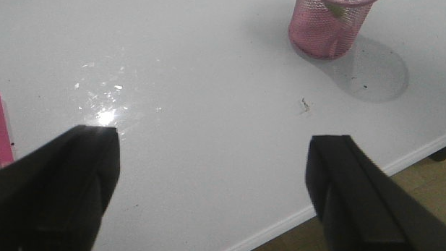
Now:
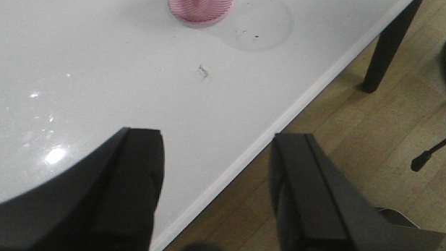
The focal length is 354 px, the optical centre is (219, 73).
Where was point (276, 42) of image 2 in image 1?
[384, 98]
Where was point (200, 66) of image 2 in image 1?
[303, 99]
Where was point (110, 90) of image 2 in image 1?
[218, 94]
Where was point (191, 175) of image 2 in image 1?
[274, 199]
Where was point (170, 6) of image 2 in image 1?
[291, 34]
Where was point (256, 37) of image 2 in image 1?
[365, 87]
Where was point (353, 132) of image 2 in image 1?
hidden
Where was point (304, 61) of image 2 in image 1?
[409, 125]
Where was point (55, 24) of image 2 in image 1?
[182, 20]
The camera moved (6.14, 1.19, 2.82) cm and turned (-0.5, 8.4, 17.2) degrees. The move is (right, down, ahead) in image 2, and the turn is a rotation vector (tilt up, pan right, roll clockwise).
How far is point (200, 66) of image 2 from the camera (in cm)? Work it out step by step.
In image 1: (303, 99)
Lens distortion: small
Without the rotation = (303, 99) rotated by (0.5, -8.4, -17.2) degrees = (254, 78)
Disparity in x = 254 - 200 = 54 px
Pixels from centre = 254 - 219 = 35 px
Depth = (focal length * move right - pixels from centre * move ahead) / disparity = (354 * 6.14 - 35 * 2.82) / 54 = (2173.56 - 98.7) / 54 = 2074.86 / 54 = 38.4 cm
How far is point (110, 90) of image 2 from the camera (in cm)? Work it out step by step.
In image 1: (218, 94)
Lens distortion: small
Without the rotation = (218, 94) rotated by (0.5, -8.4, -17.2) degrees = (172, 98)
Disparity in x = 172 - 110 = 62 px
Pixels from centre = 172 - 219 = -47 px
Depth = (focal length * move right - pixels from centre * move ahead) / disparity = (354 * 6.14 - (-47) * 2.82) / 62 = (2173.56 - (-132.54)) / 62 = 2306.1 / 62 = 37.2 cm
